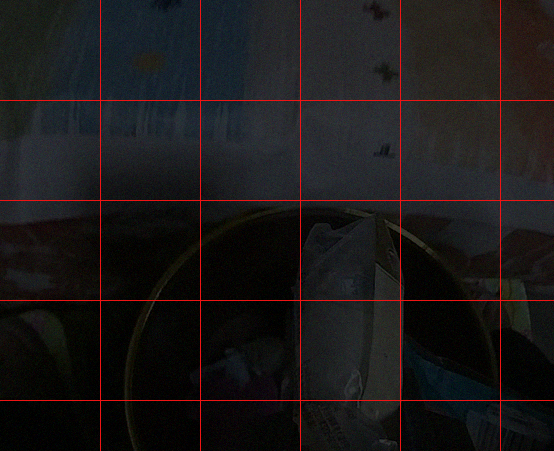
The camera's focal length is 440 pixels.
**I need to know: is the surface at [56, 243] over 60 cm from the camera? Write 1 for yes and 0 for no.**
0

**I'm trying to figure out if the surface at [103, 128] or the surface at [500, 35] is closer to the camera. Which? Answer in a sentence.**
It's the surface at [103, 128].

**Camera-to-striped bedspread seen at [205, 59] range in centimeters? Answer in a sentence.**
I'd estimate 24.5 cm.

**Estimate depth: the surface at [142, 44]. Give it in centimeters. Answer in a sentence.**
I'd estimate 24.3 cm.

